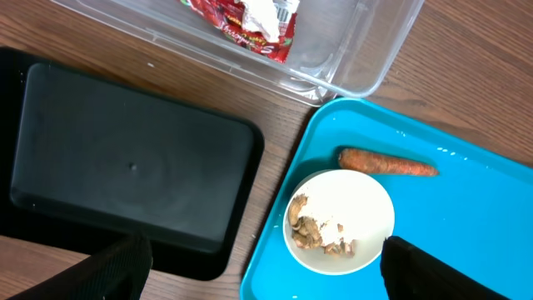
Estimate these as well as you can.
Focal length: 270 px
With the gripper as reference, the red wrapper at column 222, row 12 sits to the left.
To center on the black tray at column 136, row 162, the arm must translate left.
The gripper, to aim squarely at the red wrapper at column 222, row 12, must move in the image up.
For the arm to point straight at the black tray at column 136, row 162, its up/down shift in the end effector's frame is 3.0 inches down.
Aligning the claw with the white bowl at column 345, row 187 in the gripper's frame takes 3.5 inches right and 4.0 inches down.
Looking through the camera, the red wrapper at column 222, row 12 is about 9.8 inches away.
